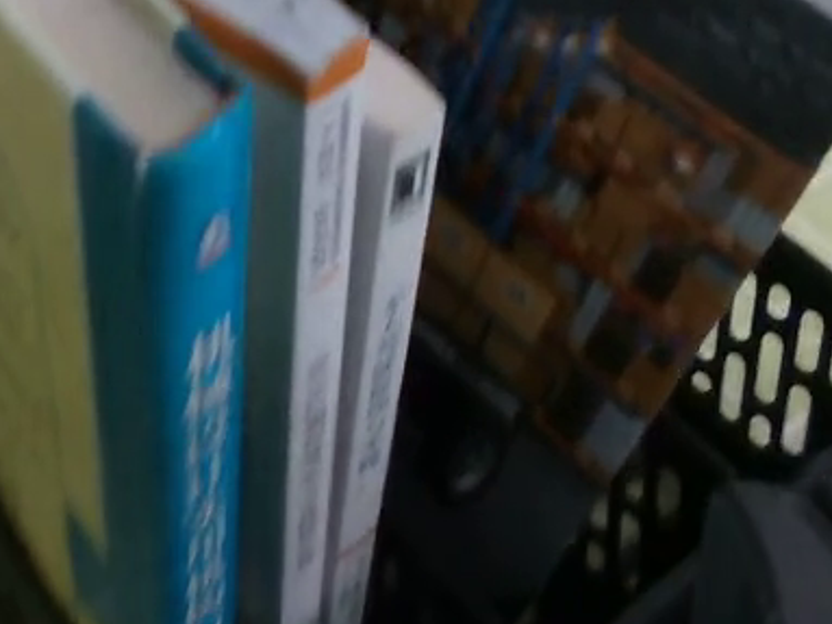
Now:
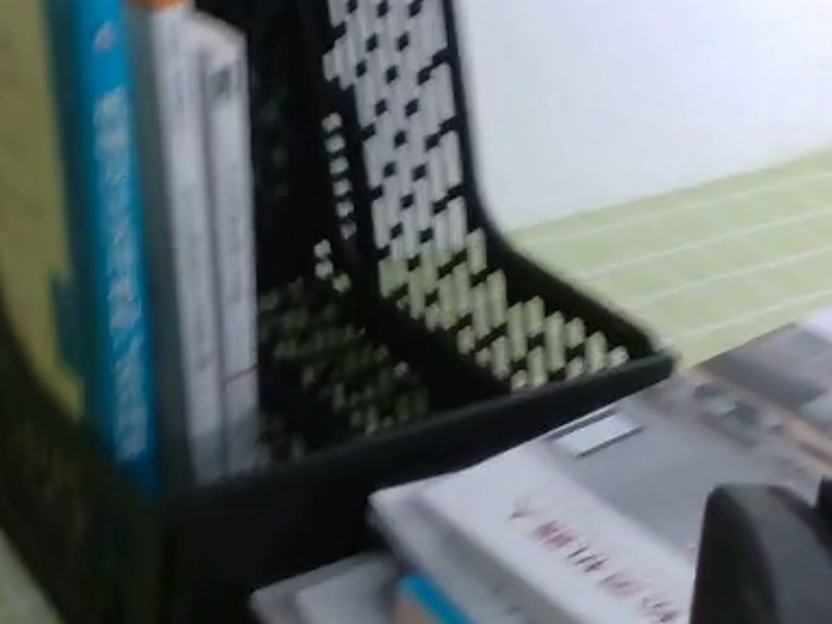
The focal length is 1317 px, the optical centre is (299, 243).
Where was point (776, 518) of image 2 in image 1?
on the gripper
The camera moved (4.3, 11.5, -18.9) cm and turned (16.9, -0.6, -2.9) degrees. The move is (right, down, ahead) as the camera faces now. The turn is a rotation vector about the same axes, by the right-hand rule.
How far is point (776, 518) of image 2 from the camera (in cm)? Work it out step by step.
In image 1: it moves with the camera, so can't triangulate
Depth by eye ≈ 10.4 cm
